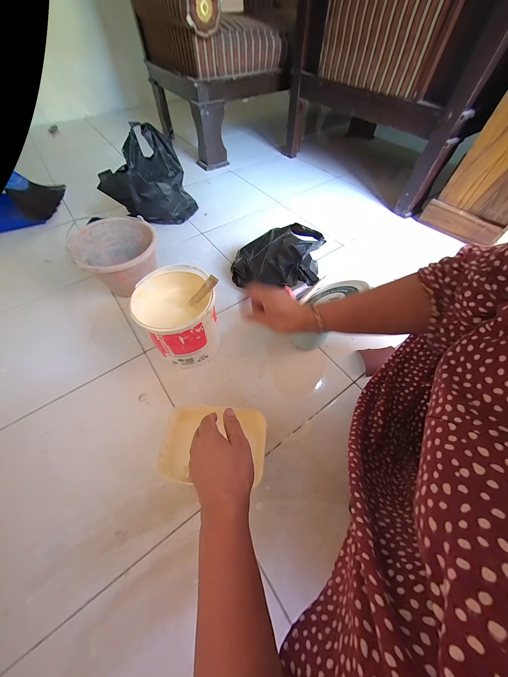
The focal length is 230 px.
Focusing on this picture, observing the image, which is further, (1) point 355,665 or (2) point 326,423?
(2) point 326,423

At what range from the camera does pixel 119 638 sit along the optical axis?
0.356 meters

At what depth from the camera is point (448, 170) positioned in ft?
3.716

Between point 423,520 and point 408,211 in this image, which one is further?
point 408,211

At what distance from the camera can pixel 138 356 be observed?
62.3cm

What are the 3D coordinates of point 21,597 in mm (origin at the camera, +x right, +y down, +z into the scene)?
(-390, 434, 385)

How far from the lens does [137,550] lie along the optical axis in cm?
40.9

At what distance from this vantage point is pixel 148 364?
61.1 centimetres

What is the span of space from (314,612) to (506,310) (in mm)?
339

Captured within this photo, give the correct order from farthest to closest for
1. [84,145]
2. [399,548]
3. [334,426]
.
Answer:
[84,145], [334,426], [399,548]

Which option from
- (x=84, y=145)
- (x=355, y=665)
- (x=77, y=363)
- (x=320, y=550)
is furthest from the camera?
(x=84, y=145)

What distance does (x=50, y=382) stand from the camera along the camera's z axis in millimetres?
606

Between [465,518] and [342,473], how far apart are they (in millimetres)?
355

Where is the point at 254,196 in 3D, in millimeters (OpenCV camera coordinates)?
(3, -621, 1007)

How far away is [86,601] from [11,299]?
804 millimetres

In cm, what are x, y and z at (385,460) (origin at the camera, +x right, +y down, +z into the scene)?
(20.8, 19.4, 36.5)

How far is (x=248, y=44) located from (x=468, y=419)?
56.90 inches

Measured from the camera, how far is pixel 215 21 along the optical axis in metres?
0.795

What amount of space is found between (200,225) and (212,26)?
0.653 m

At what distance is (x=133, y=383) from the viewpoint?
585 millimetres

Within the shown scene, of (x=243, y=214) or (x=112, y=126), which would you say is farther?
(x=112, y=126)

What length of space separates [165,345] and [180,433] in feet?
0.627

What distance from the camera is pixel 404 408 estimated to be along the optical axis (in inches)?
16.41
